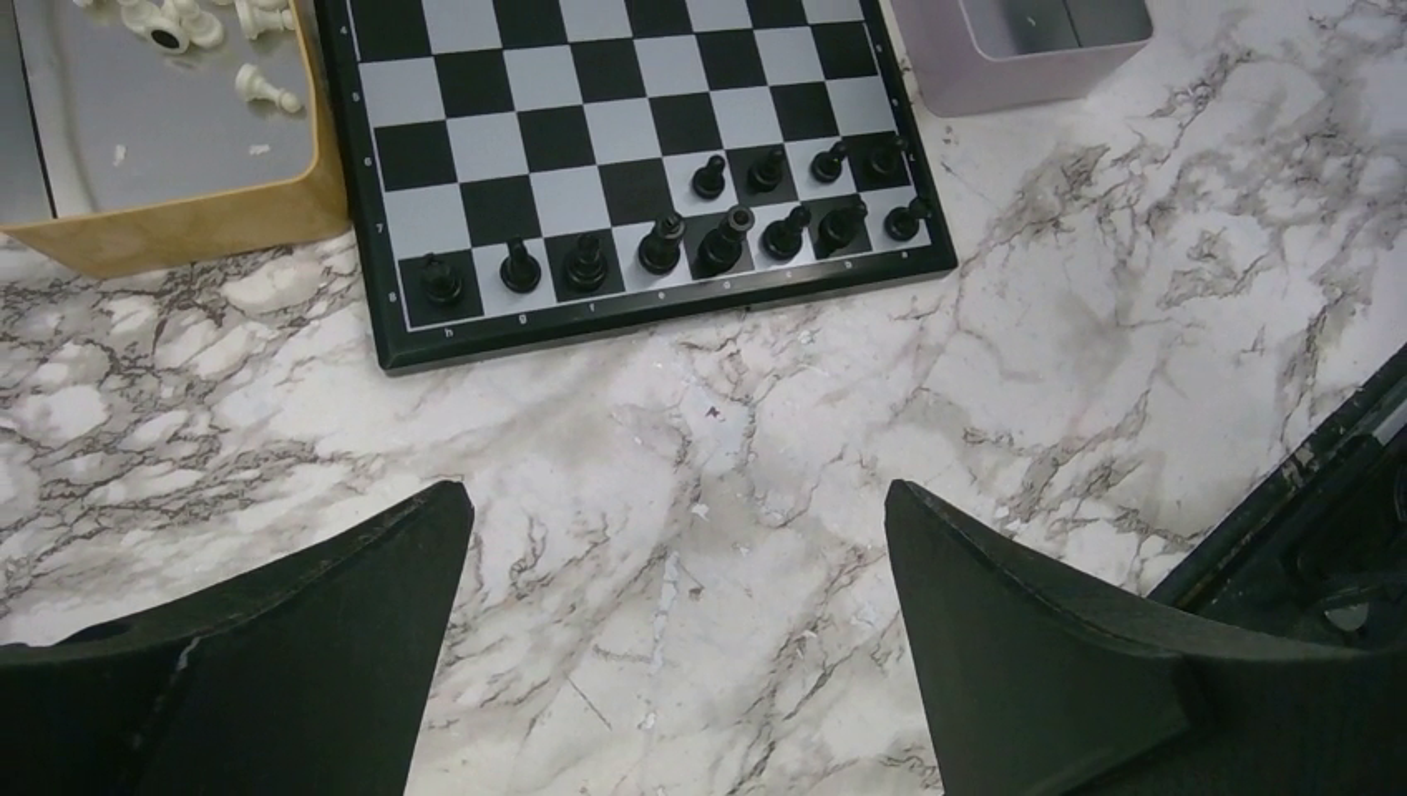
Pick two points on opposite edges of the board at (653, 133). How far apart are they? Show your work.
Physical size ≈ 27.8 cm
Endpoints: (349, 189), (903, 88)
Size in pixels = √((903 − 349)² + (189 − 88)²) = 563 px
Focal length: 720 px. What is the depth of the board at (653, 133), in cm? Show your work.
Distance from the camera = focal length × physical size / size in pixels = 720 × 27.8 / 563 = 35.6 cm
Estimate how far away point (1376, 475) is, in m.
0.41
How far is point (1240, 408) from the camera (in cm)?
41.0
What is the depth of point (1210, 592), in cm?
38.4
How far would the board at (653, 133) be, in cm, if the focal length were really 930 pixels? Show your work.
Distance from the camera = focal length × physical size / size in pixels = 930 × 27.8 / 563 = 45.9 cm
